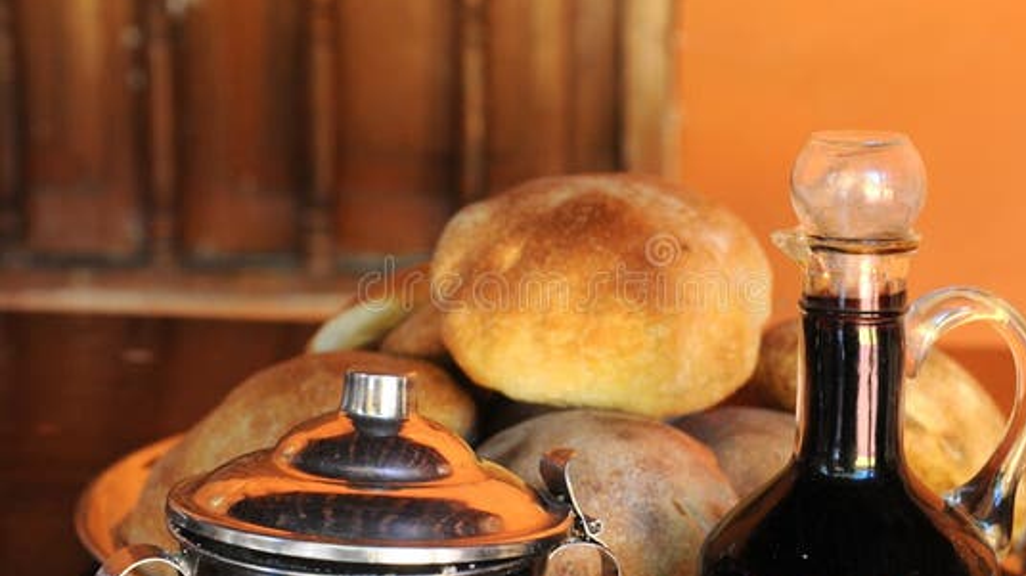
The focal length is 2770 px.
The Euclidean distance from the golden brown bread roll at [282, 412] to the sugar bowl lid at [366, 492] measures 17.6 cm.
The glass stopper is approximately 3.6 cm in width.
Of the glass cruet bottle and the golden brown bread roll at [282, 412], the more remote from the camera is the golden brown bread roll.
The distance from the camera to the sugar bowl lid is 71.2 cm.
